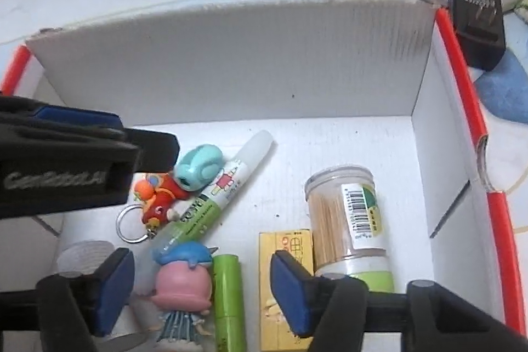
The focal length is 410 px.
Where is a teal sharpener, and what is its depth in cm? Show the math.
Pixel: (197, 166)
Opposite edges: (179, 184), (220, 149)
Span in pixels = sqrt((220 - 179)^2 + (184 - 149)^2) = 54 px
Physical span: about 3.6 cm
Distance = focal length * physical span / span in pixels = 410 * 3.6 / 54 = 27.3 cm
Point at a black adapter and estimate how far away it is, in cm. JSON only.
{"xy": [478, 25], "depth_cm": 26.7}
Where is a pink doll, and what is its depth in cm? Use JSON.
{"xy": [185, 294], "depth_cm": 22.7}
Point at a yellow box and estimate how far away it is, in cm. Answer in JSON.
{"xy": [272, 328], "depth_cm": 20.2}
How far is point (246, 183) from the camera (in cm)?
28.6
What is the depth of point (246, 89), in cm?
28.3
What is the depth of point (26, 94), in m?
0.26
